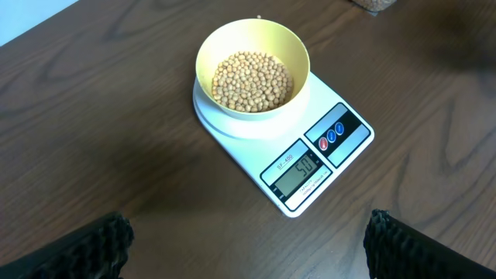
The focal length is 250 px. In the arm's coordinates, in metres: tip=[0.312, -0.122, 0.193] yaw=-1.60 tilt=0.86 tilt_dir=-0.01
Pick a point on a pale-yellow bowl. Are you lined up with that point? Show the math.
Pale-yellow bowl: pixel (246, 35)
Where the gripper would land if it went straight down: (251, 241)
Gap right in the image ≈ -0.006 m
Gap up in the image ≈ 0.224 m
Image right, in the arm's axes = (cos(yaw), sin(yaw)) = (cos(-1.60), sin(-1.60)) = (-0.029, -1.000)
Image up, in the arm's axes = (-sin(yaw), cos(yaw)) = (1.000, -0.029)
Move = gap right * image right + gap up * image up = -0.006 * (-0.029, -1.000) + 0.224 * (1.000, -0.029) = (0.224, 0.000) m
New position = tip + move = (0.312, -0.122) + (0.224, 0.000) = (0.536, -0.122) m
Distance to move = sqrt(0.224^2 + 0.000^2) = 0.224 m
Lined up (within 0.02 m)? 0.224 >= 0.02, so no
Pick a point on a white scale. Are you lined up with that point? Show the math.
White scale: pixel (293, 149)
Where the gripper would land if it went straight down: (251, 241)
Gap right in the image ≈ 0.048 m
Gap up in the image ≈ 0.098 m
Image right, in the arm's axes = (cos(yaw), sin(yaw)) = (cos(-1.60), sin(-1.60)) = (-0.029, -1.000)
Image up, in the arm's axes = (-sin(yaw), cos(yaw)) = (1.000, -0.029)
Move = gap right * image right + gap up * image up = 0.048 * (-0.029, -1.000) + 0.098 * (1.000, -0.029) = (0.097, -0.051) m
New position = tip + move = (0.312, -0.122) + (0.097, -0.051) = (0.409, -0.173) m
Distance to move = sqrt(0.097^2 + (-0.051)^2) = 0.110 m
Lined up (within 0.02 m)? 0.110 >= 0.02, so no
